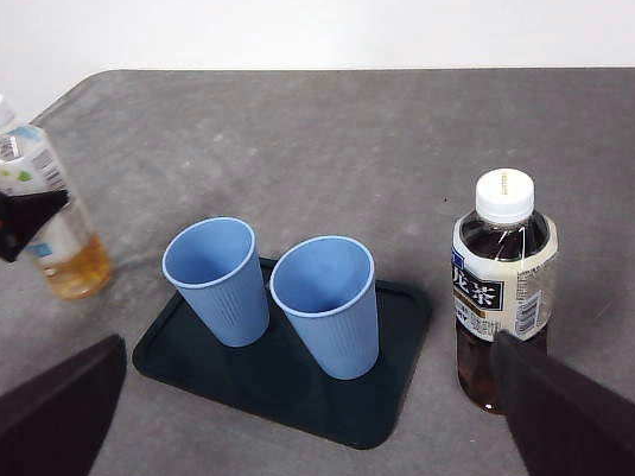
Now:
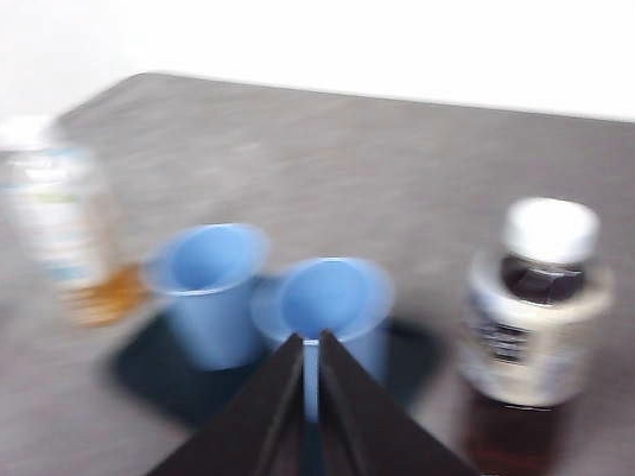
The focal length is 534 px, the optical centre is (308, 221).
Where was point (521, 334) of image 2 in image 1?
[490, 285]
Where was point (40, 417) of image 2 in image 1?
hidden
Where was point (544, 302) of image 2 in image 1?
[504, 256]
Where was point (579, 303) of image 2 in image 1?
[532, 253]
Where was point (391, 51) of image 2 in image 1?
[345, 25]
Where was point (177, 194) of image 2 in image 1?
[159, 191]
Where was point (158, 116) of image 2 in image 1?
[126, 116]
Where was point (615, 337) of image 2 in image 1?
[578, 271]
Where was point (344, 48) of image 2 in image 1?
[299, 26]
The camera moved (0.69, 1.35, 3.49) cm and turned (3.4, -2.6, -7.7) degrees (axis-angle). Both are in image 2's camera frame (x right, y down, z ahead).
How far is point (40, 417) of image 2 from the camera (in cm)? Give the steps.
Same point in image 1: hidden, so can't triangulate
Estimated depth ~ 45.7 cm
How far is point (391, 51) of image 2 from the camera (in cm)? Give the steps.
Same point in image 1: (345, 25)
Lens distortion: small
With the camera's turn undone = (345, 25) rotated by (-3.4, 2.6, 7.7) degrees = (392, 67)
Shift in y = 67 - 51 = 16 px
Pixels from centre = 67 - 221 = -154 px
Depth = (focal length * move down - pixels from centre * move ahead) / shift = (534 * 1.35 - (-154) * 3.49) / 16 = (720.9 - (-537.46)) / 16 = 1258.36 / 16 = 78.6 cm
